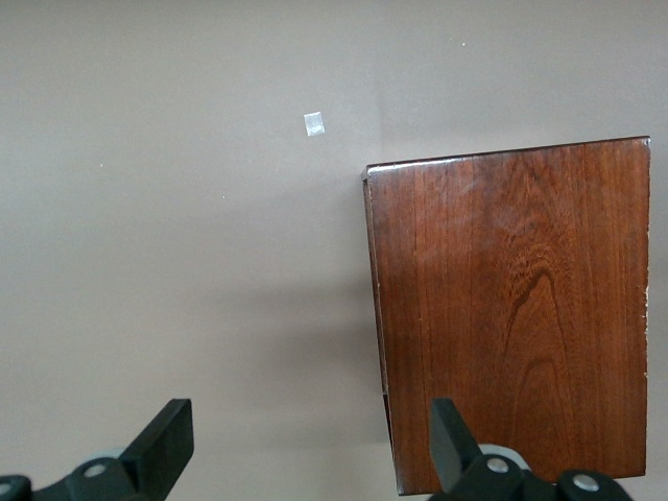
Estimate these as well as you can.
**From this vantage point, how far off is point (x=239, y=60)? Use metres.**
0.558

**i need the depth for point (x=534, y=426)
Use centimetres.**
40.8

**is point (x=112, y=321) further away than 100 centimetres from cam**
no

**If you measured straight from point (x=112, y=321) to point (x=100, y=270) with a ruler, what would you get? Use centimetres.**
8.1

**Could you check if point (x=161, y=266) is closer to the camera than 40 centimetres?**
no

